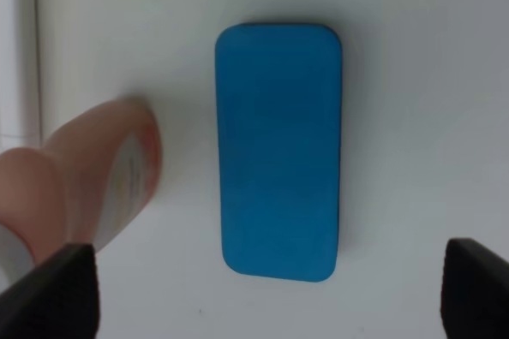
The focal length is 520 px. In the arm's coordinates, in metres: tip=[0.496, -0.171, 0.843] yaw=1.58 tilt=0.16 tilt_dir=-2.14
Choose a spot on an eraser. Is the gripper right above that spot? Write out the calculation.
Eraser: at (278, 148)
Where the gripper would land: (296, 142)
Gap right in the picture ~ -0.007 m
Gap up in the picture ~ -0.003 m
Picture right, in the arm's axes = (cos(yaw), sin(yaw)) = (cos(1.58), sin(1.58)) = (-0.009, 1.000)
Picture up, in the arm's axes = (-sin(yaw), cos(yaw)) = (-1.000, -0.009)
Move = gap right * picture right + gap up * picture up = -0.007 * (-0.009, 1.000) + (-0.003) * (-1.000, -0.009) = (0.003, -0.007) m
Goal = tip + move = (0.496, -0.171) + (0.003, -0.007) = (0.499, -0.178) m
Length of the move = sqrt(0.003**2 + (-0.007)**2) = 0.008 m
Lined up (within 0.02 m)? 0.008 < 0.02, so yes
